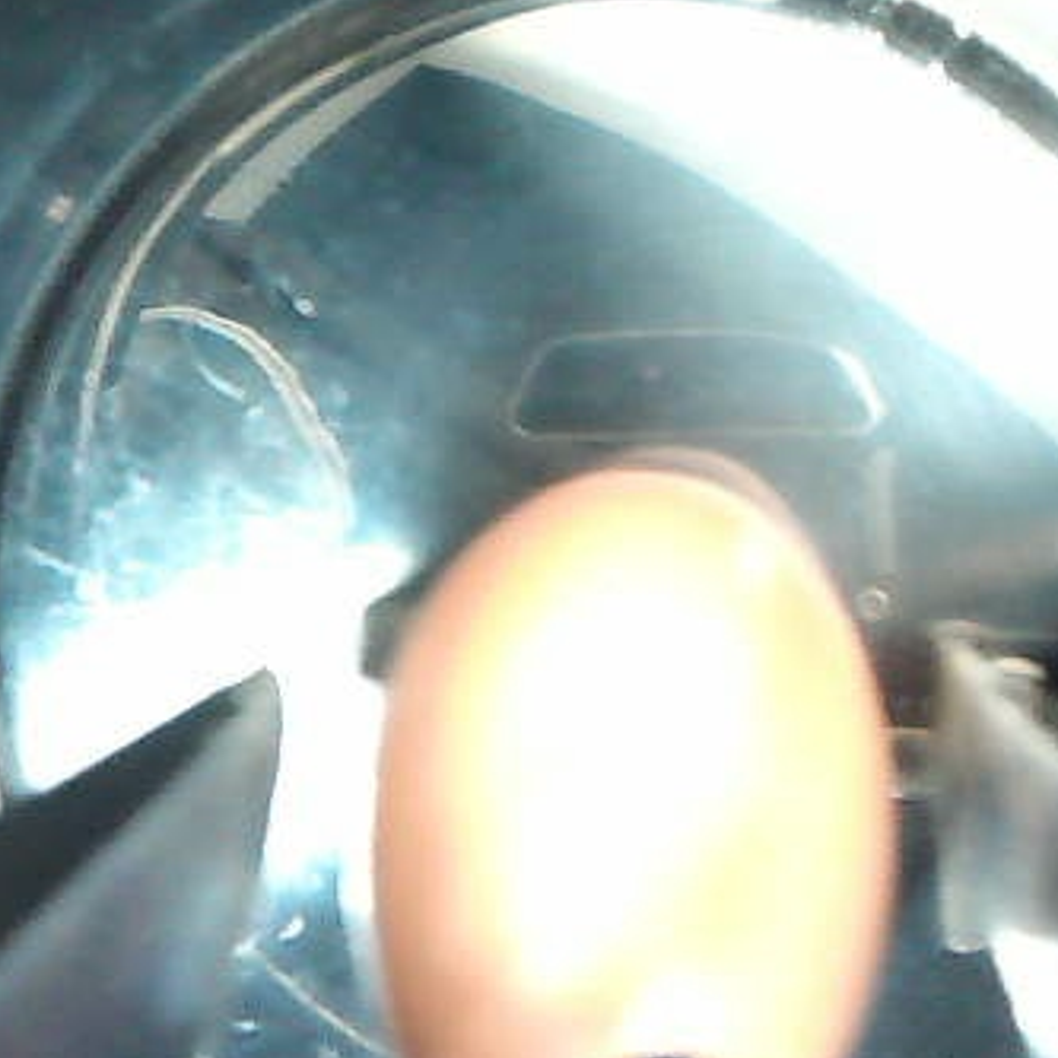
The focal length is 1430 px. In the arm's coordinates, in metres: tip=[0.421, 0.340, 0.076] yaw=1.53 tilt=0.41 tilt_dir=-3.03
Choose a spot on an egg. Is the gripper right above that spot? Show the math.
Egg: pixel (630, 818)
Spot straight below the gripper: (647, 688)
Error right in the picture ≈ 0.001 m
Error up in the picture ≈ -0.003 m
Picture right, in the arm's axes = (cos(yaw), sin(yaw)) = (cos(1.53), sin(1.53)) = (0.041, 0.999)
Picture up, in the arm's axes = (-sin(yaw), cos(yaw)) = (-0.999, 0.041)
Move = error right × picture right + error up × picture up = 0.001 × (0.041, 0.999) + (-0.003) × (-0.999, 0.041) = (0.003, 0.001) m
New position = tip + move = (0.421, 0.340) + (0.003, 0.001) = (0.424, 0.341) m
Distance to move = √(0.003² + 0.001²) = 0.003 m
Lined up (within 0.02 m)? 0.003 < 0.02, so yes
